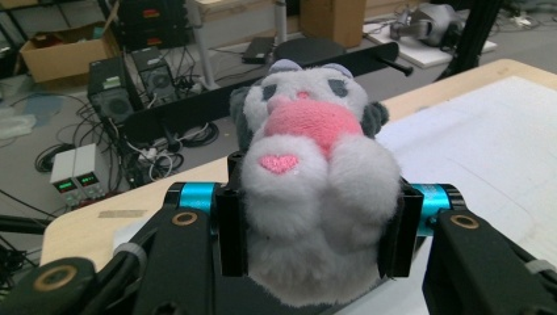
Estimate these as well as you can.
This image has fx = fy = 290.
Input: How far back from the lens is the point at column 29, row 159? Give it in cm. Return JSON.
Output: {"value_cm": 152.2}
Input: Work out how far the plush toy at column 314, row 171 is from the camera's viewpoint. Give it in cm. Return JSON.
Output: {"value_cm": 6.8}
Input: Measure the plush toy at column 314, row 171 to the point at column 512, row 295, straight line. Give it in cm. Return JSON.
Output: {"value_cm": 4.3}
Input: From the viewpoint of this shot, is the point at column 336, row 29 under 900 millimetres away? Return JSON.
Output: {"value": false}
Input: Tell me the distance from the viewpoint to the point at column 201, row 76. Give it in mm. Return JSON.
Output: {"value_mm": 1948}
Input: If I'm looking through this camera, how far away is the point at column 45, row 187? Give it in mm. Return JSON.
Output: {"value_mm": 1371}
